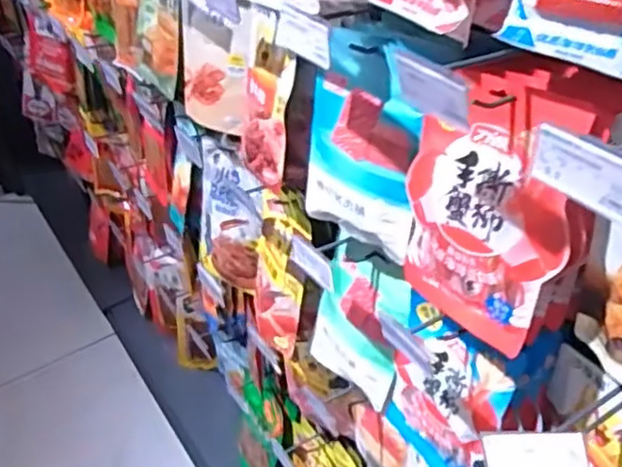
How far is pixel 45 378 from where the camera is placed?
211.5cm

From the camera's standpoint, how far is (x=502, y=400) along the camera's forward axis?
741 mm

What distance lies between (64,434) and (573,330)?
72.11 inches

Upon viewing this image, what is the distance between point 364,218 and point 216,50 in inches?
14.47

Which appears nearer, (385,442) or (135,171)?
(385,442)

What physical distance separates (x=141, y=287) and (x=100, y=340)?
0.952 feet

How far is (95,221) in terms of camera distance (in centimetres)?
205.8

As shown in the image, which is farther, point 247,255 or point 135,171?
point 135,171

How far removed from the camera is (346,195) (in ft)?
2.538

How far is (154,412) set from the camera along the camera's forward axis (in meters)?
2.029

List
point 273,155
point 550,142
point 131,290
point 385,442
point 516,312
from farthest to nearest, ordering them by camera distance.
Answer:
point 131,290 > point 385,442 > point 273,155 > point 516,312 > point 550,142

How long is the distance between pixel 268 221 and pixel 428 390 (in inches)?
14.92

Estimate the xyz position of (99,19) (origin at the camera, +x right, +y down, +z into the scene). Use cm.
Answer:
(-45.8, -46.3, 140.4)

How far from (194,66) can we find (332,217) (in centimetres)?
36.3

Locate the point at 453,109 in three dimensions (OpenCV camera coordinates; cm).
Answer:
(10.9, -9.5, 49.3)

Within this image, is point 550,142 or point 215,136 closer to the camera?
point 550,142

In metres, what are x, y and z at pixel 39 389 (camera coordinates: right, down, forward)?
(-0.881, 0.505, 2.104)

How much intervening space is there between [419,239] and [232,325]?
0.904m

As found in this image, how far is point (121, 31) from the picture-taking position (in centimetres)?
122.9

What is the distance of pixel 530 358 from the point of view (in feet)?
2.392

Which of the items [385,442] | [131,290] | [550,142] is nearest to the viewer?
[550,142]

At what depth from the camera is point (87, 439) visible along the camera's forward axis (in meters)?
2.059

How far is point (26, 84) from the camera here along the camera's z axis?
2282 millimetres
